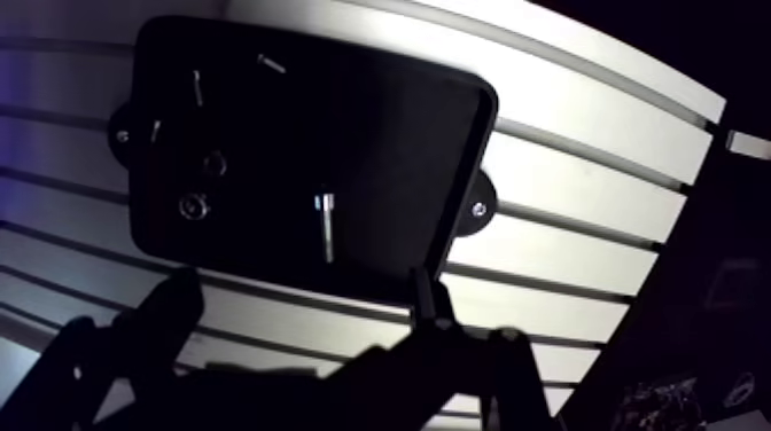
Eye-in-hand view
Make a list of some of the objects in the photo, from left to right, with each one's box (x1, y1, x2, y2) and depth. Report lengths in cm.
1. black plastic tray: [130, 17, 498, 305]; 24.9 cm
2. silver metal bolt: [179, 194, 211, 221]; 25.1 cm
3. small metal pin: [316, 194, 334, 264]; 24.7 cm

